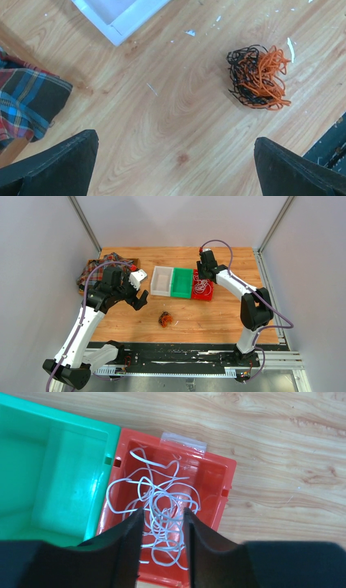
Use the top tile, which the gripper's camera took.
what depth is the spot at pixel column 147, row 43 at
Measure in metres. ~0.384 meters
As seen in the photo, which lies farther from the camera: the spot at pixel column 280, row 175 or the spot at pixel column 246, row 91? the spot at pixel column 246, row 91
the depth at the spot at pixel column 45, row 49, in metres? ~0.393 meters
